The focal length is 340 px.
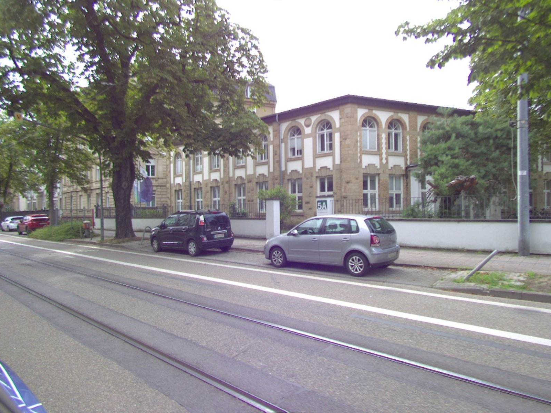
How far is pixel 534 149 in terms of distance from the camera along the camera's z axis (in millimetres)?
15459

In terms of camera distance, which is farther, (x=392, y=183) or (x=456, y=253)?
(x=392, y=183)

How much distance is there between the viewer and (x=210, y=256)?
12375 mm

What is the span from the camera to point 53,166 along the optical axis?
990 inches

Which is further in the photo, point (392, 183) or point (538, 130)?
point (392, 183)

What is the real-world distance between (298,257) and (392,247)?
2410 mm

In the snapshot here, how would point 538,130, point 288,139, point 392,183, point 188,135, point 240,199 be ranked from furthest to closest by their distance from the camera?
point 240,199
point 288,139
point 392,183
point 538,130
point 188,135

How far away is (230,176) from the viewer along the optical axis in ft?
90.8

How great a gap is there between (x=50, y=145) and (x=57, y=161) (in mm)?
3965

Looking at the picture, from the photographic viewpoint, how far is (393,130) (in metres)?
22.0

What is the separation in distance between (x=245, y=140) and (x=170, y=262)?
282 inches

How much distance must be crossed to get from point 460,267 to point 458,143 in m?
8.73

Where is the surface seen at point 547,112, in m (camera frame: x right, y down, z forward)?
(5.37, -1.80, 6.71)

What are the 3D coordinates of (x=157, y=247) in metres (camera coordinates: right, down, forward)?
(-4.75, 1.62, 13.91)

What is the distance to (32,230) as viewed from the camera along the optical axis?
89.9 feet

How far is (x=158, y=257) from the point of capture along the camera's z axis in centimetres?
1218

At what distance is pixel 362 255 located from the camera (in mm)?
8011

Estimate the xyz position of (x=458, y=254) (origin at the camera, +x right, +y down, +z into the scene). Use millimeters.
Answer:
(5493, 1395, 10271)

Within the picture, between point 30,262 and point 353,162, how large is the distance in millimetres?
16234

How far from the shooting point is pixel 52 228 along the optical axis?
995 inches

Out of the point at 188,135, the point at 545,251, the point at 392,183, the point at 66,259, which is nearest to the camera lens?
the point at 545,251

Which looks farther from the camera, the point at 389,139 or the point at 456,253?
the point at 389,139

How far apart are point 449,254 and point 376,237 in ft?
12.4
